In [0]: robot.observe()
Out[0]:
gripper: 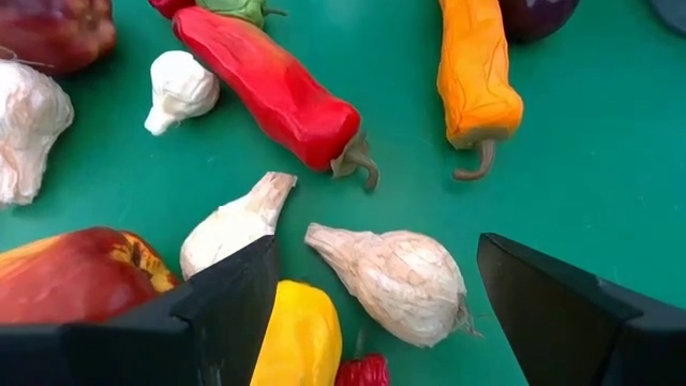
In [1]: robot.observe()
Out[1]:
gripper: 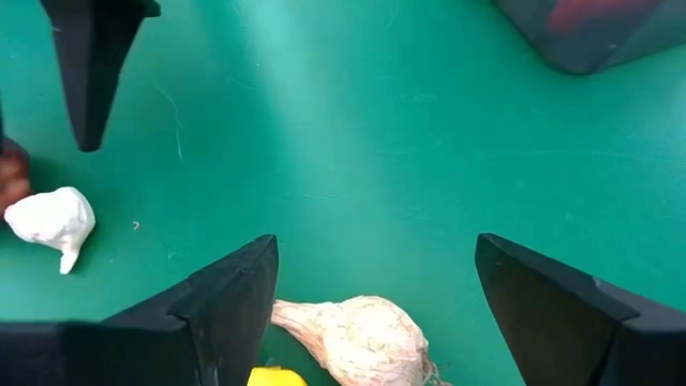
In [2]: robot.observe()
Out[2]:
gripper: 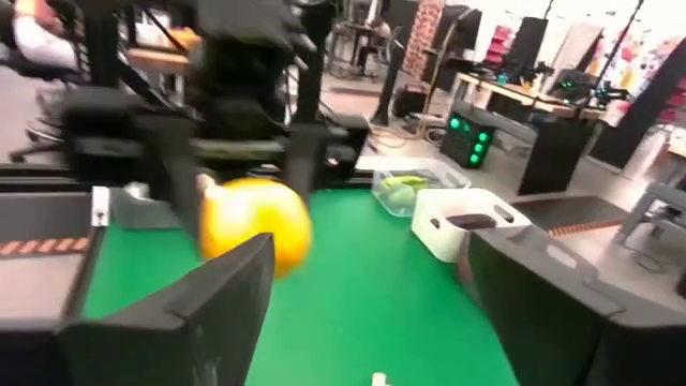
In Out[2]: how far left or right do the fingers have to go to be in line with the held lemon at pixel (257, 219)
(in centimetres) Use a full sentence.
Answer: The horizontal offset in the image from the tool tip to the held lemon at pixel (257, 219) is 4.7 cm left.
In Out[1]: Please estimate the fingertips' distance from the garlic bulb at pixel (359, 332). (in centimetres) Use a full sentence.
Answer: The Euclidean distance from the gripper fingertips to the garlic bulb at pixel (359, 332) is 4.6 cm.
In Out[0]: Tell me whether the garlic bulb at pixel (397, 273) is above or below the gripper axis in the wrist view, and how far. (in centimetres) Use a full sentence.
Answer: Seen from the wrist camera, the garlic bulb at pixel (397, 273) sits off the gripper axis vertically, at 1.7 cm down.
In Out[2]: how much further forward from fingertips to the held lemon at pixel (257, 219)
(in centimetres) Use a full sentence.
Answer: Only counting the approach direction, the held lemon at pixel (257, 219) is forward of the fingertip plane by 3.8 cm.
